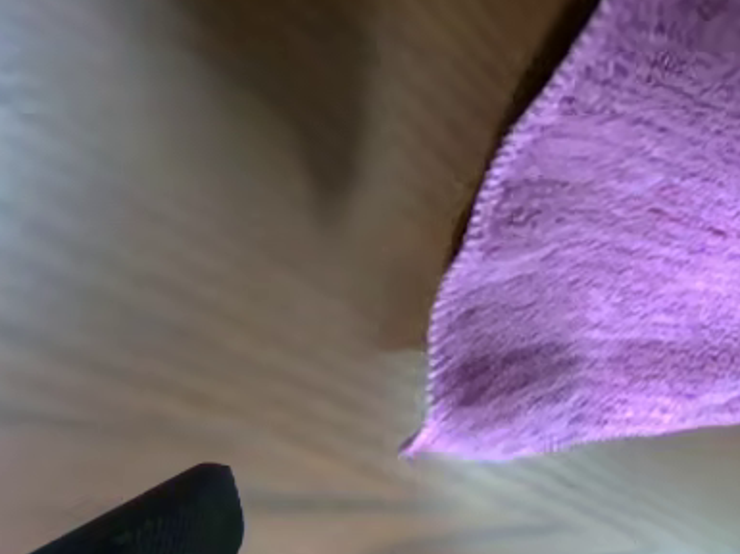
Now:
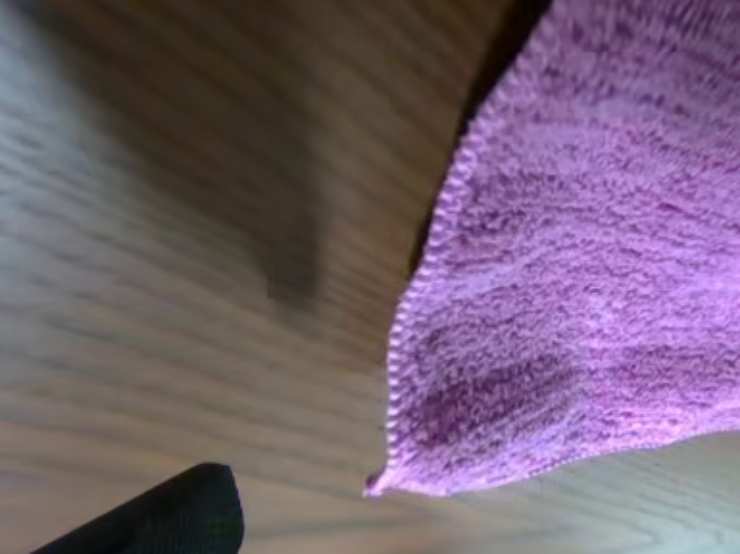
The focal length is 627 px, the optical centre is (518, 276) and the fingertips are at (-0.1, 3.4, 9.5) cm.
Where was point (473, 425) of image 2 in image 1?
[495, 393]
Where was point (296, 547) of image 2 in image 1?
[325, 525]
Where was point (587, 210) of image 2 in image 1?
[591, 212]
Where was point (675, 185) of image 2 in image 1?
[662, 192]
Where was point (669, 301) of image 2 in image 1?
[659, 297]
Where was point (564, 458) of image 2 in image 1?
[568, 438]
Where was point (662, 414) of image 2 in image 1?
[653, 403]
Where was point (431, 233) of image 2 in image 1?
[470, 224]
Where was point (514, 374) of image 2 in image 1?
[529, 353]
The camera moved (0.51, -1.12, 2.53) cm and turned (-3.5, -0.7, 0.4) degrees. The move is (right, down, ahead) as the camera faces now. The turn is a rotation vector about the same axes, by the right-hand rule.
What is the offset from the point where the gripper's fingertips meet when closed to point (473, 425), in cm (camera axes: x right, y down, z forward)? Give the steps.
In image 1: (495, 393)
Lens distortion: small
Without the rotation = (495, 393) rotated by (3.5, 0.7, -0.4) degrees = (504, 354)
Disparity in y = 354 - 425 = -71 px
Pixels from centre = 354 - 276 = 78 px
Depth = (focal length × move down - pixels from centre × move ahead) / disparity = (627 × (-1.12) - 78 × 2.53) / (-71) = (-702.24 - 197.34) / (-71) = -899.58 / (-71) = 12.7 cm
Right of the camera = (x - centre x) × depth / focal length = (473 - 518) × 12.7 / 627 = -0.9 cm
Down from the camera = (y - centre y) × depth / focal length = (425 - 276) × 12.7 / 627 = 3.0 cm
Offset = (right, down, depth) - fingertips = (-0.9, 3.0, 12.7) - (-0.1, 3.4, 9.5) = (-0.8, -0.4, 3.2) cm
Between the fingers? no
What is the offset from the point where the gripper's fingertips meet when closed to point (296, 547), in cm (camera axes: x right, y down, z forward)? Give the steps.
In image 1: (325, 525)
Lens distortion: small
Without the rotation = (325, 525) rotated by (3.5, 0.7, -0.4) degrees = (339, 482)
Disparity in y = 482 - 547 = -65 px
Pixels from centre = 482 - 276 = 206 px
Depth = (focal length × move down - pixels from centre × move ahead) / disparity = (627 × (-1.12) - 206 × 2.53) / (-65) = (-702.24 - 521.18) / (-65) = -1223.42 / (-65) = 18.8 cm
Right of the camera = (x - centre x) × depth / focal length = (296 - 518) × 18.8 / 627 = -6.7 cm
Down from the camera = (y - centre y) × depth / focal length = (547 - 276) × 18.8 / 627 = 8.1 cm
Offset = (right, down, depth) - fingertips = (-6.7, 8.1, 18.8) - (-0.1, 3.4, 9.5) = (-6.6, 4.7, 9.3) cm
Between the fingers? no
